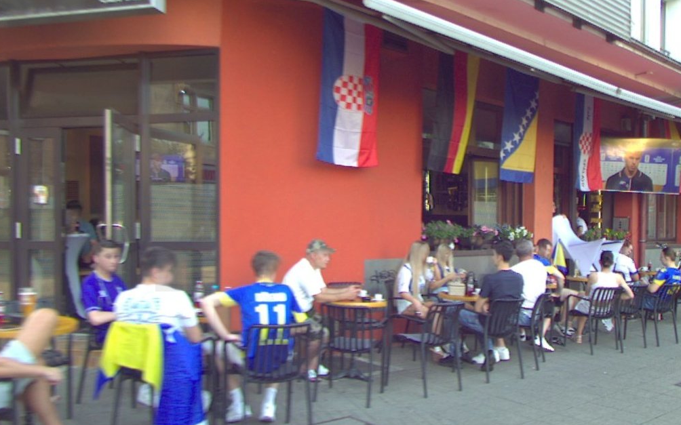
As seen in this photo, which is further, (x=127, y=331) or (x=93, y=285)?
(x=93, y=285)

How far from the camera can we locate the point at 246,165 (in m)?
7.23

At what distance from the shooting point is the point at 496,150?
998cm

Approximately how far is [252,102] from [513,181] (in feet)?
16.5

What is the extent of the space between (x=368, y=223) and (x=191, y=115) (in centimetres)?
228

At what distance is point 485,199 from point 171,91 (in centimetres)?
554

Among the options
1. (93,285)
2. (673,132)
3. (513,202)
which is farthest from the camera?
(673,132)

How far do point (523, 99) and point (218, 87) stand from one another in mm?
4520

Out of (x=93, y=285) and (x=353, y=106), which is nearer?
(x=93, y=285)

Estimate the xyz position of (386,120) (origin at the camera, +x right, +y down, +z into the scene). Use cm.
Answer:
(56, -104, 808)

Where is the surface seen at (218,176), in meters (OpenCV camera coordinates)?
(-1.29, -0.36, 7.16)

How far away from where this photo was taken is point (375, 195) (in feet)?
26.0

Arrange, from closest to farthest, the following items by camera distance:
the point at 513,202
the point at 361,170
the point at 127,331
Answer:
the point at 127,331
the point at 361,170
the point at 513,202

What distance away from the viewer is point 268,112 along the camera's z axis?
727 cm

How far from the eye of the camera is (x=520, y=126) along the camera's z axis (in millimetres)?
9366

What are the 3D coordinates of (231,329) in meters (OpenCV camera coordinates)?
(-0.73, 0.77, 4.55)

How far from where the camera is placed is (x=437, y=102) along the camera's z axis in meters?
8.23

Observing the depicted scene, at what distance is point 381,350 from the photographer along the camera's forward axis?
717 centimetres

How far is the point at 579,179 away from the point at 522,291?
459 cm

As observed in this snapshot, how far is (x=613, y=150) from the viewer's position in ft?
39.5

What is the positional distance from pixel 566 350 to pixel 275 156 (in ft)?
13.5

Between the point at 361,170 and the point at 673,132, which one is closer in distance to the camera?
the point at 361,170

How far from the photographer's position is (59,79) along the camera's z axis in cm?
798
